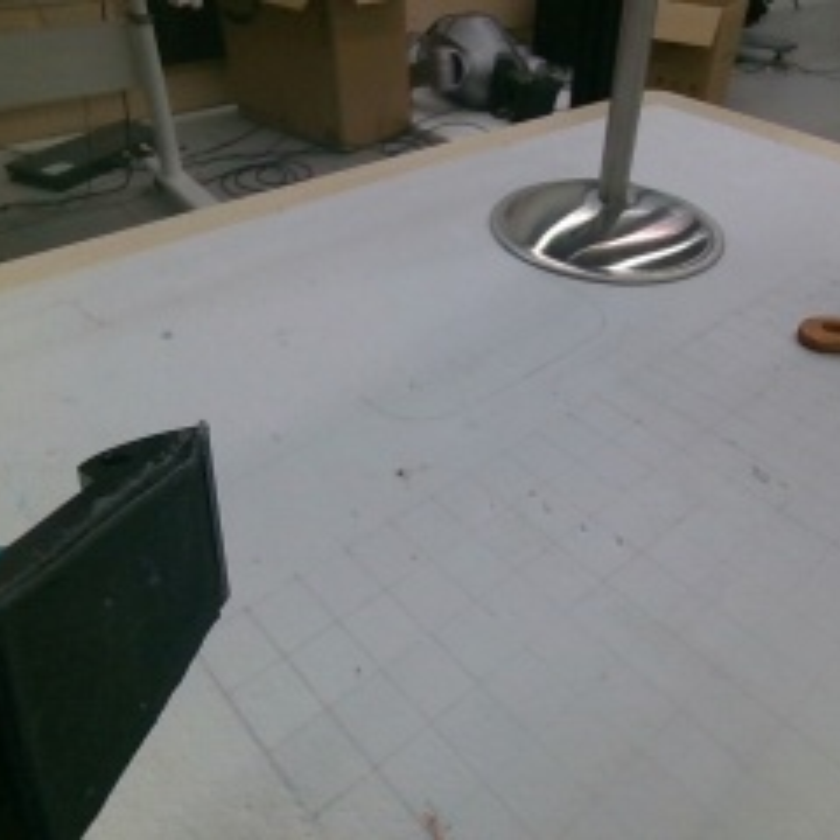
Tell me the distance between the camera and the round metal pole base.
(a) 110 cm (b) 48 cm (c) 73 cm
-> (b)
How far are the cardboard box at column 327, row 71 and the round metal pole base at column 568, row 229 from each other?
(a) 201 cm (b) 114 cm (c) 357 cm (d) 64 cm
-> (a)
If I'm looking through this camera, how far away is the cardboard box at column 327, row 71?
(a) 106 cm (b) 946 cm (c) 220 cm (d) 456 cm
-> (c)
